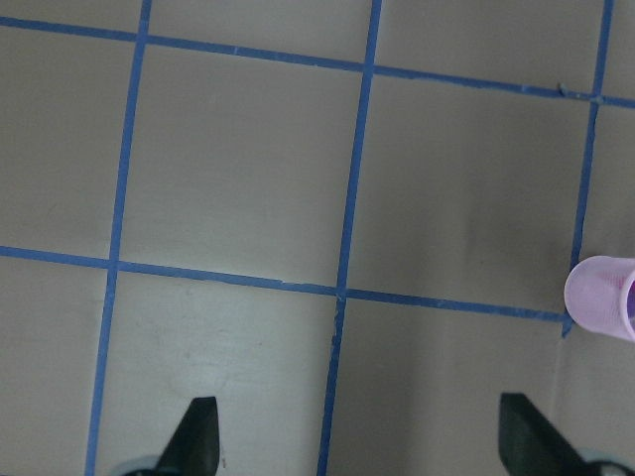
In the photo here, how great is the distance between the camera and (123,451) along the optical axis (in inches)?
18.98

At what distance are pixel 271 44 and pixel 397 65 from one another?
13.5 centimetres

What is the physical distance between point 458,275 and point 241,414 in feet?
0.893

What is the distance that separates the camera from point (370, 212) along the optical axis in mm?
487

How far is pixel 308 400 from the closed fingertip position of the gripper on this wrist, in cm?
34.5

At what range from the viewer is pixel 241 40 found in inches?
19.11

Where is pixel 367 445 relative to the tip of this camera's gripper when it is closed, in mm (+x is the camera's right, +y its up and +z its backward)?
(38, -160, -326)

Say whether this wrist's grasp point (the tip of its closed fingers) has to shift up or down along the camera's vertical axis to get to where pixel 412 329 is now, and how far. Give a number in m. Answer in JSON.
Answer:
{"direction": "down", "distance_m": 0.038}

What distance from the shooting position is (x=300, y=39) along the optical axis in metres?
0.486

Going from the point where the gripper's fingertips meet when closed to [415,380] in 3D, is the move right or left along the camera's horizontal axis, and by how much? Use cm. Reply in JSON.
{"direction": "right", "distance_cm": 8.8}

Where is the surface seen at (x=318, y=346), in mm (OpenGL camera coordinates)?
(-1, -113, -485)

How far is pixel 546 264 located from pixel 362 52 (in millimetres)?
298

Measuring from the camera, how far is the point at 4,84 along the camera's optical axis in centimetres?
48.1

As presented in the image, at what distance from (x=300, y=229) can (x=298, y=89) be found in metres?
0.148

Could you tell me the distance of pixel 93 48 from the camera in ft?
1.584

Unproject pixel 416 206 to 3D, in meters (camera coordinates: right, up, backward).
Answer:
(0.102, 0.035, -0.487)

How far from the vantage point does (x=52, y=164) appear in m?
0.482

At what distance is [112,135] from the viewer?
0.483 meters

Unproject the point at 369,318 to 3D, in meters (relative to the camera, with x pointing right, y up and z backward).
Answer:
(0.052, -0.084, -0.486)

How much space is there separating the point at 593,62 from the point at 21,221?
0.630m

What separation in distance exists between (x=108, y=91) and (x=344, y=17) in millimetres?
261

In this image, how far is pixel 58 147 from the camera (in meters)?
0.482
